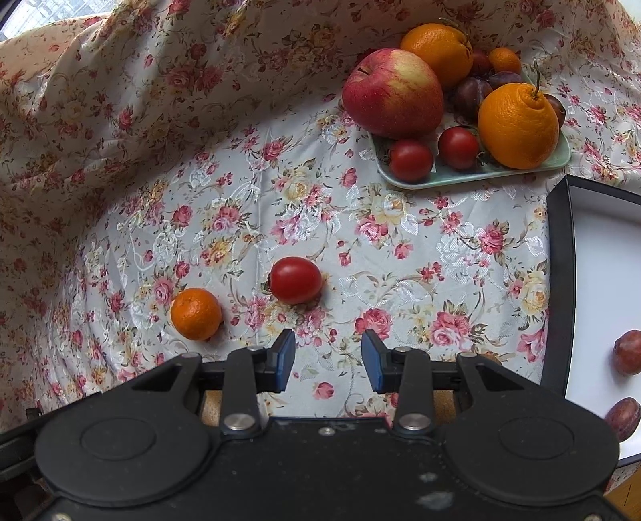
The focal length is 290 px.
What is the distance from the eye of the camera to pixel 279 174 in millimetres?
256

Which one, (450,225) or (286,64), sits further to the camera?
(286,64)

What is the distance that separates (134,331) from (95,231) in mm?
173

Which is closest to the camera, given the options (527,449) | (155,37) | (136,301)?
(527,449)

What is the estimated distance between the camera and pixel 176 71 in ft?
0.699

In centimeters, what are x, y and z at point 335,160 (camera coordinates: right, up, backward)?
(0.5, 8.8, -24.7)

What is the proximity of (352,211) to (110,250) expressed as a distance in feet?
0.942

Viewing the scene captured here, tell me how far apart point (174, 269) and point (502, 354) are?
287mm

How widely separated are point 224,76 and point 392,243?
0.725 feet

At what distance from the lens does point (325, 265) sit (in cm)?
22.6

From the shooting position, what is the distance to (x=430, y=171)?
0.222 meters

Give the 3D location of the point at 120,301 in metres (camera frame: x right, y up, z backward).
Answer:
(-0.227, -0.043, -0.266)

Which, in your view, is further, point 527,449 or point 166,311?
point 166,311

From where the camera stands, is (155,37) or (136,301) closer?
(155,37)

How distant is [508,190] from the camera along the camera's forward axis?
0.682ft

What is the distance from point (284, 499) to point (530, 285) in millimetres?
219

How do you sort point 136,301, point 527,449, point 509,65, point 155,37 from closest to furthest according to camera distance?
1. point 527,449
2. point 155,37
3. point 509,65
4. point 136,301

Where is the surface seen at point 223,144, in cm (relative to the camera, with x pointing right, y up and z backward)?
(-11.0, 12.3, -28.3)

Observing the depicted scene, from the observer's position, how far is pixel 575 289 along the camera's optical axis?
140 mm

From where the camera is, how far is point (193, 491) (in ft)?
0.116

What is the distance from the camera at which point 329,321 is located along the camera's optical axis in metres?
0.215

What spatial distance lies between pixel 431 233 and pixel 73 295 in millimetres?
441

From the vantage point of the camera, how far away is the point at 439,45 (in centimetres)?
18.5
